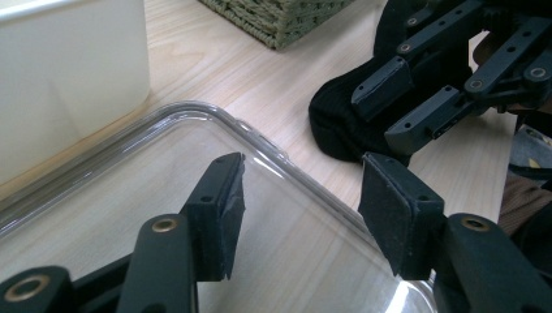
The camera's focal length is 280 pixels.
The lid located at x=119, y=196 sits 0.14 meters from the camera.
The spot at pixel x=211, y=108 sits 0.18 meters from the camera.
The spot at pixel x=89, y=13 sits 0.11 meters from the camera.
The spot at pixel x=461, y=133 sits 0.23 meters from the camera.
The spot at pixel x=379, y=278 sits 0.15 meters from the camera.
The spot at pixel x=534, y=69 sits 0.13 meters from the camera.
